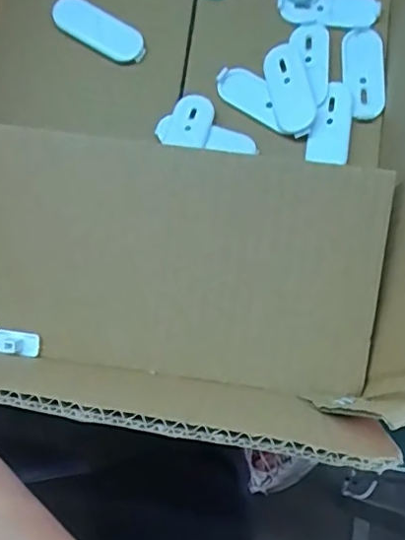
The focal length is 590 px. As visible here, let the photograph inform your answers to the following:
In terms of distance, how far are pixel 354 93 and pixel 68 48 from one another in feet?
0.473

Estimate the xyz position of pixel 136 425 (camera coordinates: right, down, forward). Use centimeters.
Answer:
(-2.0, 4.7, 17.4)

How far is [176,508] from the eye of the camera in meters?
0.511

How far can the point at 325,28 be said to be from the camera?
302 mm

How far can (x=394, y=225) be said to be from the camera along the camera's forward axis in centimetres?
24.6

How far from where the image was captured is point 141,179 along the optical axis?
256 mm

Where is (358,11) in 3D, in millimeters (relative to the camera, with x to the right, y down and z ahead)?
(78, -128, 302)

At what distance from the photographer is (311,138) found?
0.282 metres

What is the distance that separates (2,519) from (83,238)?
11.9cm

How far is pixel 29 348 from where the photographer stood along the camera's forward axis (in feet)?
0.837

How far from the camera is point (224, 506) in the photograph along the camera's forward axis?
52.2 cm

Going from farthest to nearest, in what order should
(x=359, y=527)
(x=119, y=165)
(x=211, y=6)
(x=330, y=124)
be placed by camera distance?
(x=359, y=527) > (x=211, y=6) > (x=330, y=124) > (x=119, y=165)

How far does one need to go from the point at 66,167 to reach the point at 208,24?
119 mm

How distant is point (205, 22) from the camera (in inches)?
12.44

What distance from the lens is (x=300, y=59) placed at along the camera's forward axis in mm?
297

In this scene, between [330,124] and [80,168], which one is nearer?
[80,168]

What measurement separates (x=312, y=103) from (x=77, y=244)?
5.07 inches

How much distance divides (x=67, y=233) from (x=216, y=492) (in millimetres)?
344

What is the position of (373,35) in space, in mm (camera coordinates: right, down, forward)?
(85, -115, 299)

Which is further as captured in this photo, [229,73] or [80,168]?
[229,73]

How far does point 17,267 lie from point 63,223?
2.9cm

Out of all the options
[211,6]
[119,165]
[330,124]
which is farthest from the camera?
[211,6]

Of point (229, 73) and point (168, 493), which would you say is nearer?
point (229, 73)
